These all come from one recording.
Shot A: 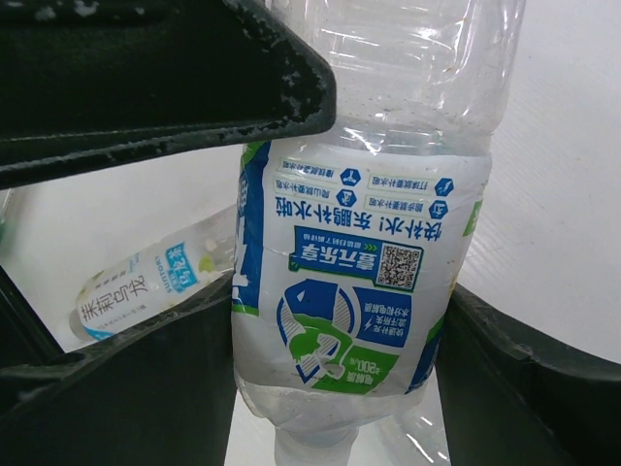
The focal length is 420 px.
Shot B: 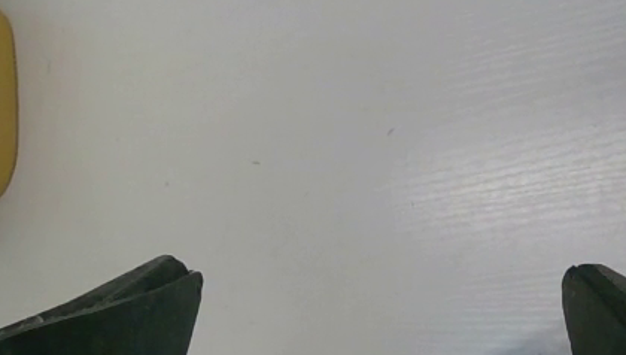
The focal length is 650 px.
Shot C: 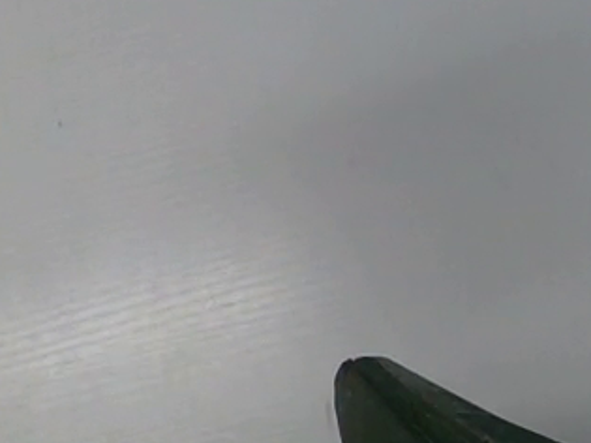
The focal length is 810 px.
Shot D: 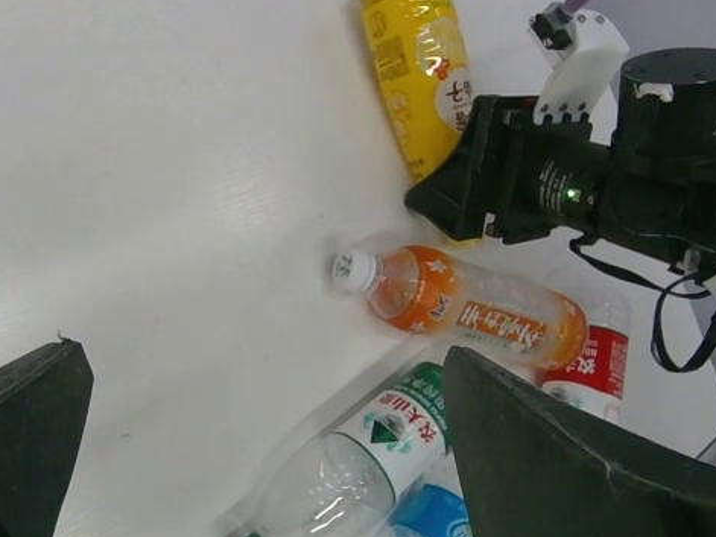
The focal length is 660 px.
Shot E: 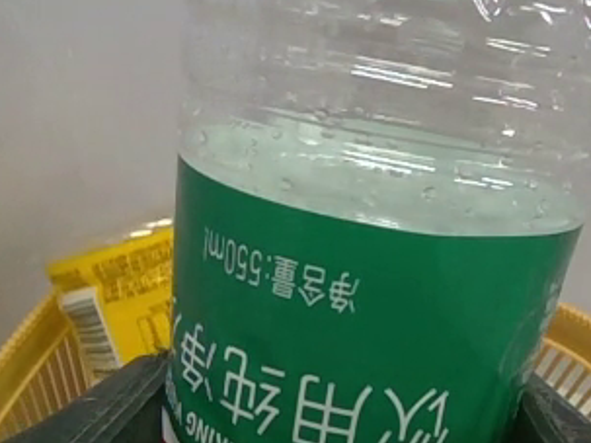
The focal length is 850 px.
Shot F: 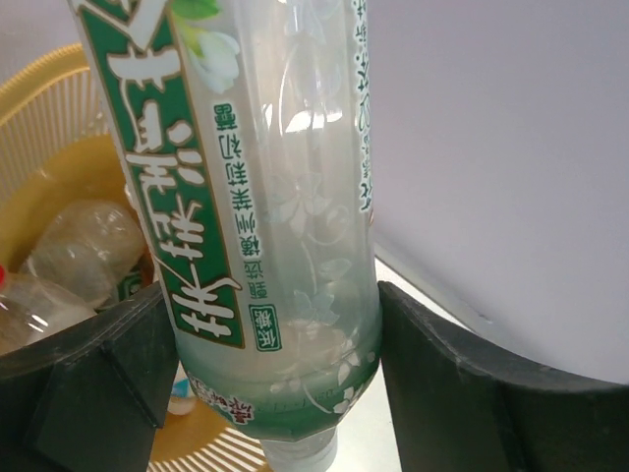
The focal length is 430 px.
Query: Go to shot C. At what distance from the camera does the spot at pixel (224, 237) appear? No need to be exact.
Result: About 39cm from the camera.
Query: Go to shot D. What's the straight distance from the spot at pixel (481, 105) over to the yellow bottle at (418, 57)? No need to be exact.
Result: About 8cm apart.
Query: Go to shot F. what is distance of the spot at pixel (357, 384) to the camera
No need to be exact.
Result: Around 11cm.
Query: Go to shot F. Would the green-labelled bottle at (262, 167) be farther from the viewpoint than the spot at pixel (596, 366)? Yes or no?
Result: No.
